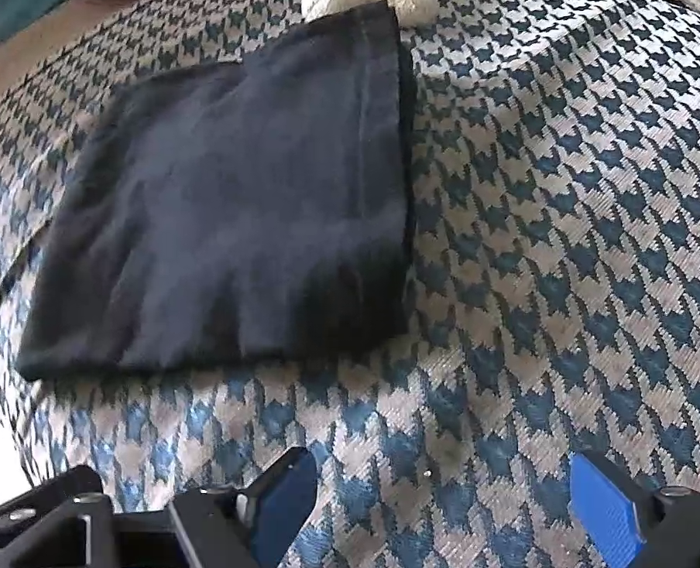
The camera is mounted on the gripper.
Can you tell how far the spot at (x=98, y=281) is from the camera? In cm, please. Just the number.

25.5

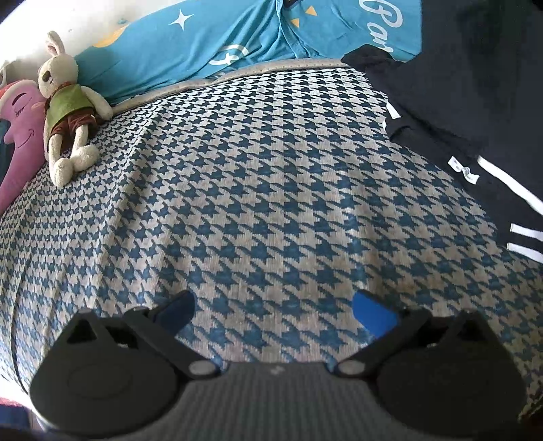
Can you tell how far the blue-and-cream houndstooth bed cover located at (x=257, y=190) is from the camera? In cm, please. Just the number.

21.2

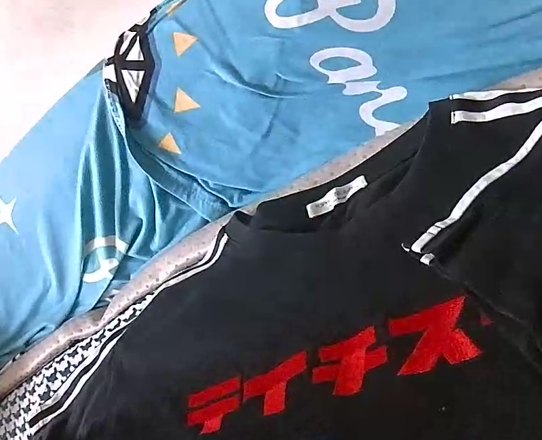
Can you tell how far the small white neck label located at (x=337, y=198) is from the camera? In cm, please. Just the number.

30.7

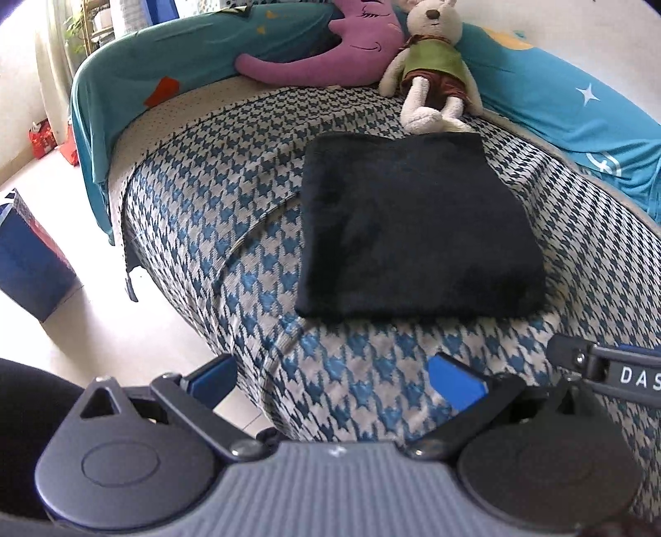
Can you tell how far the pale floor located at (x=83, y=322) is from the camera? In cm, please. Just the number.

59.7

